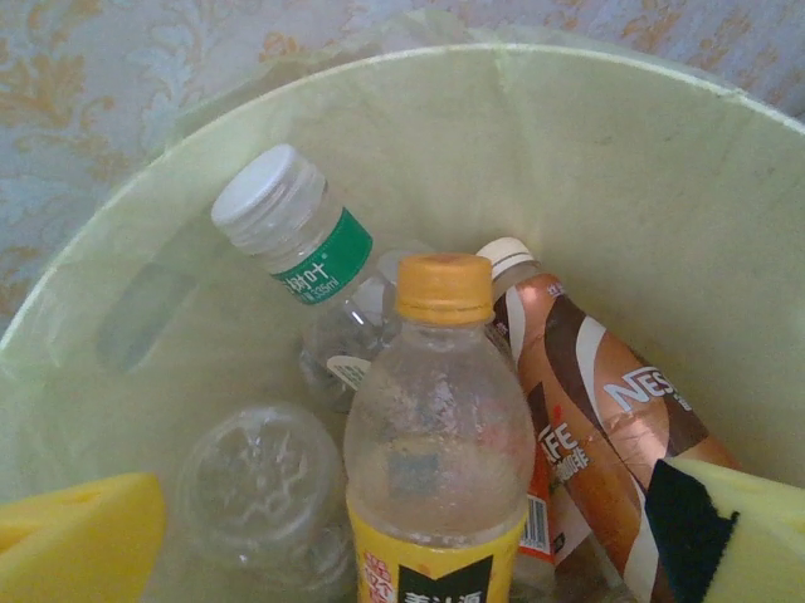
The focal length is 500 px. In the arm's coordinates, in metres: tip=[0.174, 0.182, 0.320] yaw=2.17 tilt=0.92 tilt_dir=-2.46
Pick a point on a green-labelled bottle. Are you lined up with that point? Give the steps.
Green-labelled bottle: pixel (296, 233)
Spot straight below the gripper: (428, 509)
Error right in the picture ≈ -0.043 m
Error up in the picture ≈ 0.088 m
Picture right, in the arm's axes = (cos(yaw), sin(yaw)) = (cos(2.17), sin(2.17)) = (-0.564, 0.826)
Picture up, in the arm's axes = (-sin(yaw), cos(yaw)) = (-0.826, -0.564)
Move = error right * picture right + error up * picture up = -0.043 * (-0.564, 0.826) + 0.088 * (-0.826, -0.564) = (-0.048, -0.085) m
Target = tip + move = (0.174, 0.182) + (-0.048, -0.085) = (0.126, 0.097) m
Length of the move = sqrt((-0.048)^2 + (-0.085)^2) = 0.098 m
Lined up (within 0.02 m)? 0.098 >= 0.02, so no
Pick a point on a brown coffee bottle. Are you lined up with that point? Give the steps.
Brown coffee bottle: pixel (590, 403)
Spot straight below the gripper: (428, 509)
Error right in the picture ≈ 0.060 m
Error up in the picture ≈ 0.039 m
Picture right, in the arm's axes = (cos(yaw), sin(yaw)) = (cos(2.17), sin(2.17)) = (-0.564, 0.826)
Picture up, in the arm's axes = (-sin(yaw), cos(yaw)) = (-0.826, -0.564)
Move = error right * picture right + error up * picture up = 0.060 * (-0.564, 0.826) + 0.039 * (-0.826, -0.564) = (-0.066, 0.028) m
Target = tip + move = (0.174, 0.182) + (-0.066, 0.028) = (0.108, 0.210) m
Length of the move = sqrt((-0.066)^2 + 0.028^2) = 0.072 m
Lined up (within 0.02 m)? 0.072 >= 0.02, so no
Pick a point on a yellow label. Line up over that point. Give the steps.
Yellow label: pixel (379, 548)
Spot straight below the gripper: (428, 509)
Error right in the picture ≈ -0.017 m
Error up in the picture ≈ -0.010 m
Picture right, in the arm's axes = (cos(yaw), sin(yaw)) = (cos(2.17), sin(2.17)) = (-0.564, 0.826)
Picture up, in the arm's axes = (-sin(yaw), cos(yaw)) = (-0.826, -0.564)
Move = error right * picture right + error up * picture up = -0.017 * (-0.564, 0.826) + (-0.010) * (-0.826, -0.564) = (0.018, -0.008) m
Target = tip + move = (0.174, 0.182) + (0.018, -0.008) = (0.192, 0.174) m
Length of the move = sqrt(0.018^2 + (-0.008)^2) = 0.01970 m
Lined up already (within 0.02 m)? 0.01970 < 0.02, so yes
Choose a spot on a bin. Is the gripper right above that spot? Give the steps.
Bin: pixel (629, 163)
Spot straight below the gripper: (428, 509)
Error right in the picture ≈ 0.077 m
Error up in the picture ≈ 0.115 m
Picture right, in the arm's axes = (cos(yaw), sin(yaw)) = (cos(2.17), sin(2.17)) = (-0.564, 0.826)
Picture up, in the arm's axes = (-sin(yaw), cos(yaw)) = (-0.826, -0.564)
Move = error right * picture right + error up * picture up = 0.077 * (-0.564, 0.826) + 0.115 * (-0.826, -0.564) = (-0.138, -0.001) m
Target = tip + move = (0.174, 0.182) + (-0.138, -0.001) = (0.036, 0.181) m
Length of the move = sqrt((-0.138)^2 + (-0.001)^2) = 0.138 m
Lined up (within 0.02 m)? 0.138 >= 0.02, so no
